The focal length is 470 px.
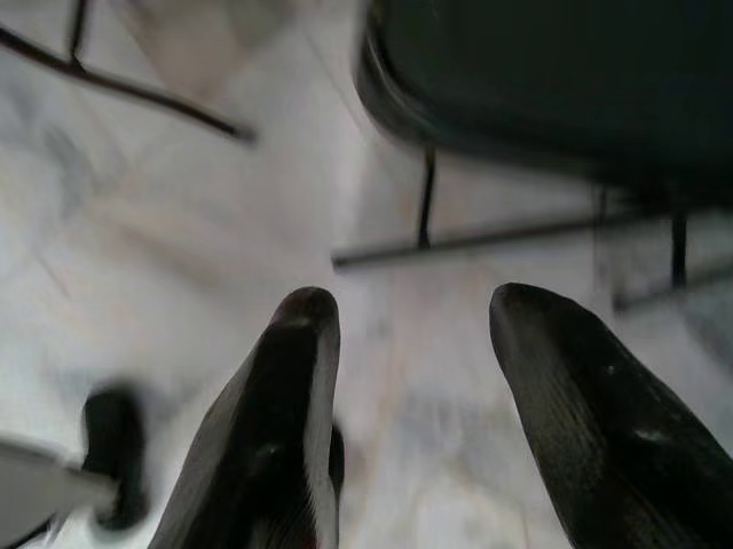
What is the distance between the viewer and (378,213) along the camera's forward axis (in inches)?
27.62

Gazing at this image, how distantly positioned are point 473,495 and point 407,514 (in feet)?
0.32

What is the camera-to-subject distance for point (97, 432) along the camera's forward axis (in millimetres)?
603

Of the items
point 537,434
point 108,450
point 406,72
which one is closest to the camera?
point 537,434

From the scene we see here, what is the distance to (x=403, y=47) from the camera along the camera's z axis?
297mm

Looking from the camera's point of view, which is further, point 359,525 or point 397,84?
point 359,525

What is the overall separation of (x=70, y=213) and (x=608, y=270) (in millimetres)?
820

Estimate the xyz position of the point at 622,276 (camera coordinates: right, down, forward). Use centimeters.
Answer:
(39.1, 1.5, 71.1)

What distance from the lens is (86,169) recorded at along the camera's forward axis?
704 millimetres

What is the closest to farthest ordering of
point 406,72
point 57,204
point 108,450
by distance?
point 406,72
point 108,450
point 57,204

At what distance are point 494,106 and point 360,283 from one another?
16.69 inches

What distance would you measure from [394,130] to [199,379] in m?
0.50

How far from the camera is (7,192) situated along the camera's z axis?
2.290 feet

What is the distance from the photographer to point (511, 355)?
0.298ft

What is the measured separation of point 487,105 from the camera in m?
0.29

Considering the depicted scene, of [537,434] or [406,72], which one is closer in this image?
[537,434]

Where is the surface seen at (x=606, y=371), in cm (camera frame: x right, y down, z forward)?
(3.4, 1.5, 6.6)

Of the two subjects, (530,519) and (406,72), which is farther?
(530,519)

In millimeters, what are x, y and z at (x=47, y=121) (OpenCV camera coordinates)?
(-495, -224, 716)

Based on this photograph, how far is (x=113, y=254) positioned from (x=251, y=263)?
8.03 inches

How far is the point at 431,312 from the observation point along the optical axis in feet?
2.26

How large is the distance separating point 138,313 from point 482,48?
0.59m

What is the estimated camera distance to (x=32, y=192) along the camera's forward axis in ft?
2.29
